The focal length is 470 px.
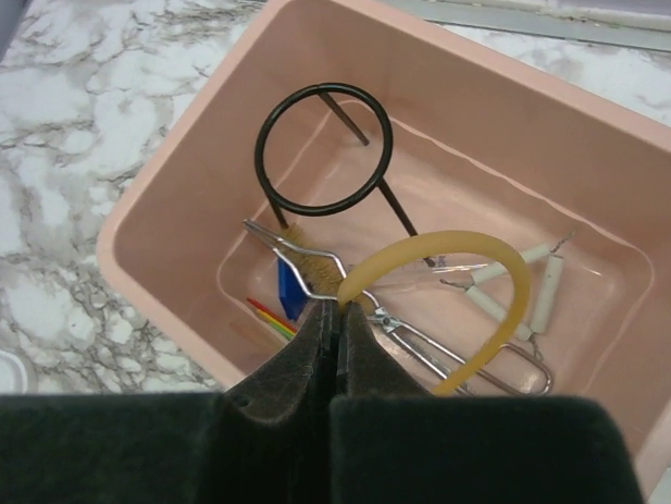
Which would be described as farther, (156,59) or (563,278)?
(156,59)

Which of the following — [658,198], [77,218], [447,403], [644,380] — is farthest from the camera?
[77,218]

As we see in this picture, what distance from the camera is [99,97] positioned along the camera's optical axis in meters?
0.50

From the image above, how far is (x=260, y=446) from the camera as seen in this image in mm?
45

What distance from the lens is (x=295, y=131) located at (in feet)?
1.14

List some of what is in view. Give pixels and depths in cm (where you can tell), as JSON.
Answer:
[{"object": "black wire ring stand", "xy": [258, 151]}, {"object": "pink tub", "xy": [505, 70], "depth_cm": 22.9}, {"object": "thin red-orange rod", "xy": [266, 312], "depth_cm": 33.6}, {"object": "curved tan rubber tube", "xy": [520, 287]}]

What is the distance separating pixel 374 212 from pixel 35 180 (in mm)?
359

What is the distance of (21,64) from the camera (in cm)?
54.5

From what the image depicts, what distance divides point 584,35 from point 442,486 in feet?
1.46

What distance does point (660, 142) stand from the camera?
20.1 centimetres

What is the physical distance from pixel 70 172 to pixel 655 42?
21.37 inches

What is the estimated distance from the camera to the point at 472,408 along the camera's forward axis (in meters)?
0.03

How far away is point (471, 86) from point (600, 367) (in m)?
0.18

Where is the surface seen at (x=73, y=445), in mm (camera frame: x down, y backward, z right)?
(13, -33, -18)

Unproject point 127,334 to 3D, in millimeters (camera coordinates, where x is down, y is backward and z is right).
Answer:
(72, -420, -181)

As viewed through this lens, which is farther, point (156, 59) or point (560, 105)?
point (156, 59)

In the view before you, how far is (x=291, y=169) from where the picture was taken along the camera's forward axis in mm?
366

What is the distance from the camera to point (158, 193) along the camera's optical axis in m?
0.28
